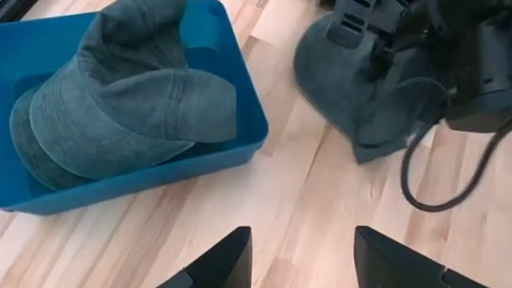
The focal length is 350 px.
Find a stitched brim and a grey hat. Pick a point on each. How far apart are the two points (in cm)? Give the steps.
Stitched brim: at (59, 180), depth: about 33.9 cm
Grey hat: at (126, 106), depth: about 30.1 cm
Difference across the image: about 10.3 cm
Depth difference = 33.9 - 30.1 = 3.8 cm
Total distance = sqrt(difference across the image^2 + depth difference^2) = sqrt(10.3^2 + 3.8^2) = 11.0 cm
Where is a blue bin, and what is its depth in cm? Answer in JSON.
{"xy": [16, 52], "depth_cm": 35.3}
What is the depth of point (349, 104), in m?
0.43
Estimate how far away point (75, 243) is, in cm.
34.1
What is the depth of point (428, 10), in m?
0.28
